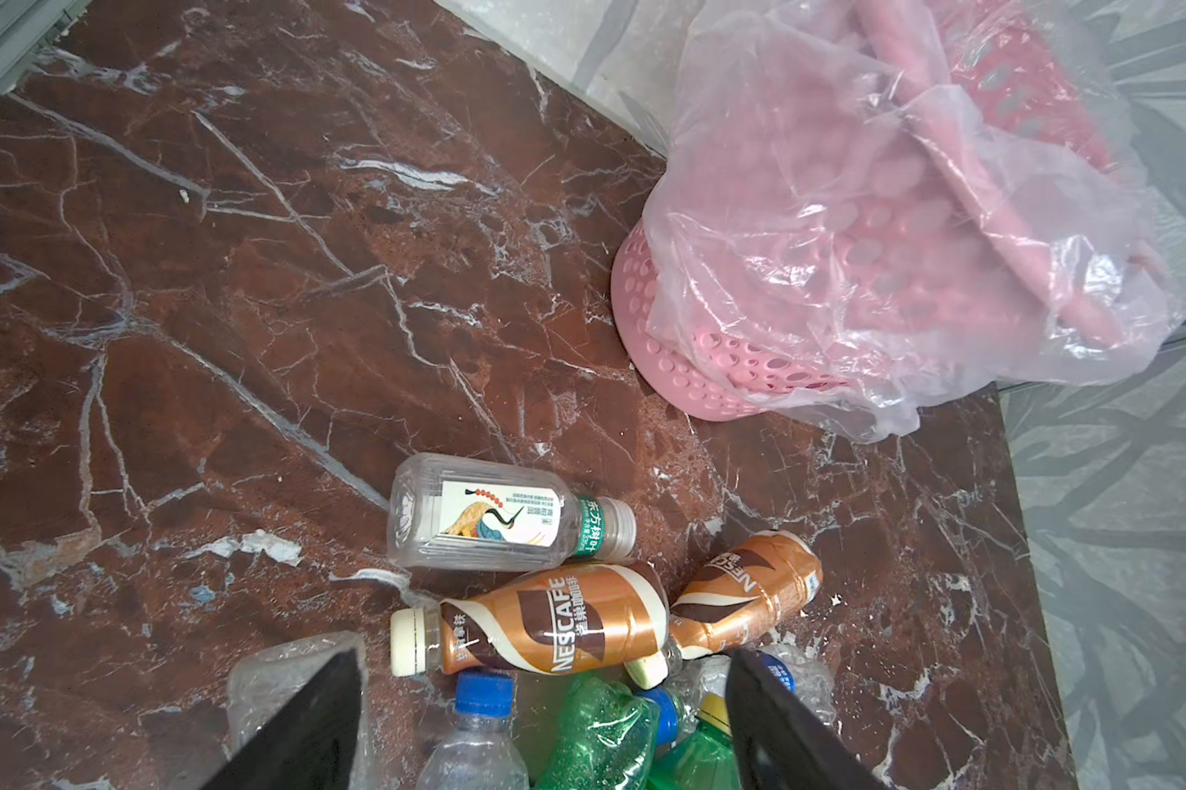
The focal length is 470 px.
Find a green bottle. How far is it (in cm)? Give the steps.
Location: (588, 789)
Edge pixels: (553, 749), (649, 771)
Apparent span = sqrt((649 - 553)^2 + (771 - 749)^2) = 98 px
Physical span: about 5.4 cm
Distance = focal length * physical span / apparent span = 470 * 5.4 / 98 = 25.9 cm
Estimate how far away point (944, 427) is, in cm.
62.9
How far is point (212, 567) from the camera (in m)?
0.251
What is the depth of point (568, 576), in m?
0.285
